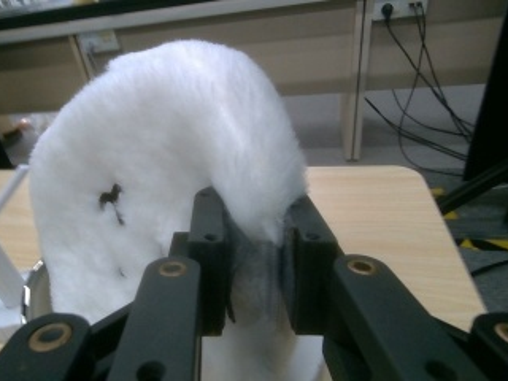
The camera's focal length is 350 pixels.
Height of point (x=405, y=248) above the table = 0.0 centimeters.
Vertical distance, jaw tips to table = 13.6 centimeters.
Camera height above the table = 20.3 centimeters.
